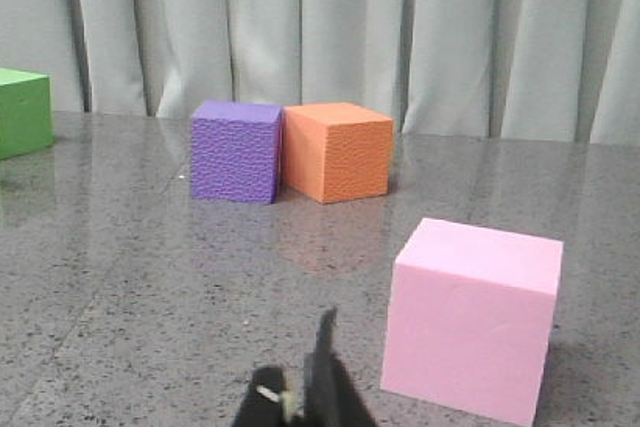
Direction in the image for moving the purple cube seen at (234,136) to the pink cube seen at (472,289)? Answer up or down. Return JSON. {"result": "down"}
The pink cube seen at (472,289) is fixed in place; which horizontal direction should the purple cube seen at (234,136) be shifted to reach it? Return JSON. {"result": "right"}
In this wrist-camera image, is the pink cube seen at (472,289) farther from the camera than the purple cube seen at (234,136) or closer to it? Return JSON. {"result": "closer"}
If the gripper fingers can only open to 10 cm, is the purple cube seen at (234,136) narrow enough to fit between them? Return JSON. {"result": true}
